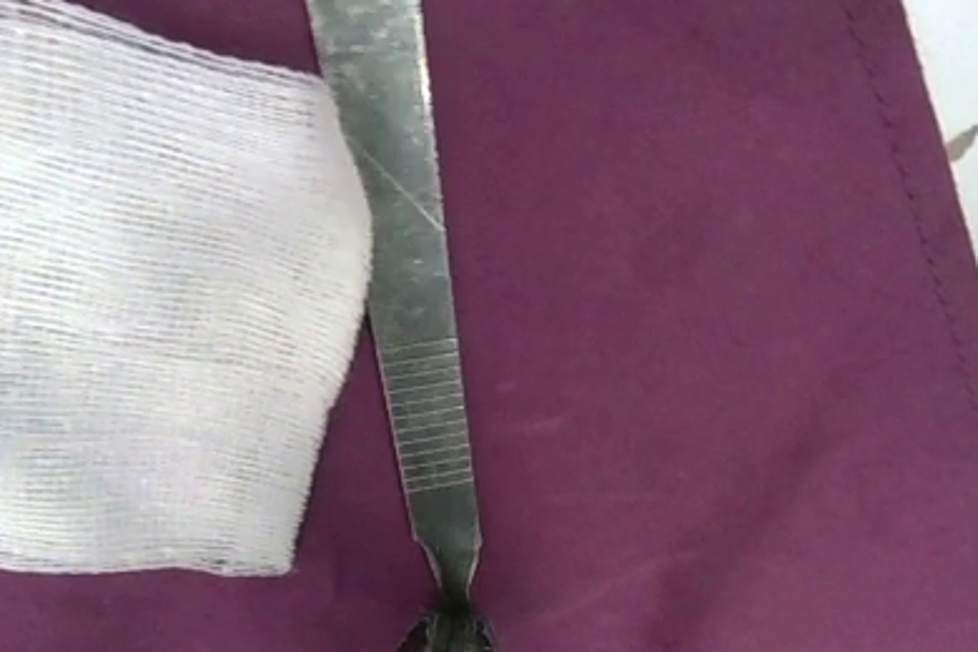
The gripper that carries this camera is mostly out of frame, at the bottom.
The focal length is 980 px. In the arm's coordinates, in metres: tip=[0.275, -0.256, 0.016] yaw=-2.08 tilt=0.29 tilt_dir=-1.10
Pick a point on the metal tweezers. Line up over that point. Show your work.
Metal tweezers: pixel (389, 206)
Where the gripper would land: (456, 626)
Offset right in the image: about -0.007 m
Offset up in the image: about 0.066 m
Image right, in the arm's axes = (cos(yaw), sin(yaw)) = (cos(-2.08), sin(-2.08)) = (-0.487, -0.873)
Image up, in the arm's axes = (-sin(yaw), cos(yaw)) = (0.873, -0.487)
Move = offset right * image right + offset up * image up = -0.007 * (-0.487, -0.873) + 0.066 * (0.873, -0.487) = (0.061, -0.026) m
Goal = tip + move = (0.275, -0.256) + (0.061, -0.026) = (0.336, -0.282) m
Distance to move = sqrt(0.061^2 + (-0.026)^2) = 0.066 m
Lined up before moving (within 0.02 m)? 0.066 >= 0.02, so no
